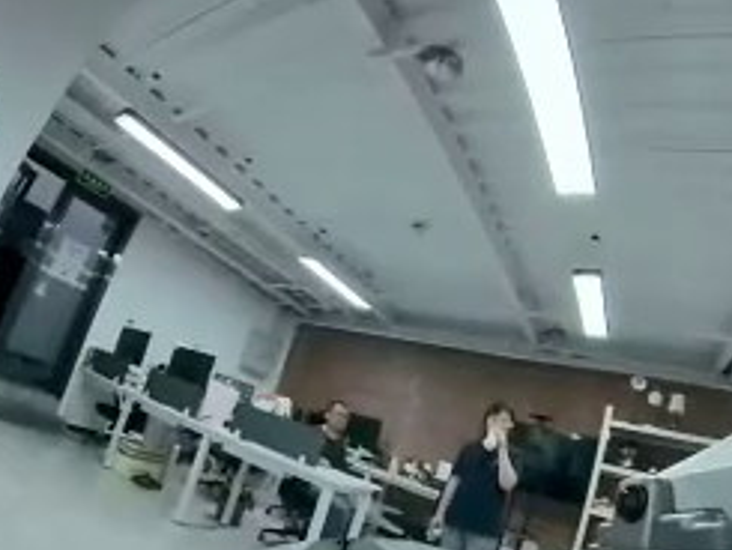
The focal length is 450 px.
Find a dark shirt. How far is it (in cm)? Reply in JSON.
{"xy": [479, 497], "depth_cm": 256.7}
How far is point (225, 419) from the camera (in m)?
3.301
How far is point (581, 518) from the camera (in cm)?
385.6
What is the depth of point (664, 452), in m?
3.612
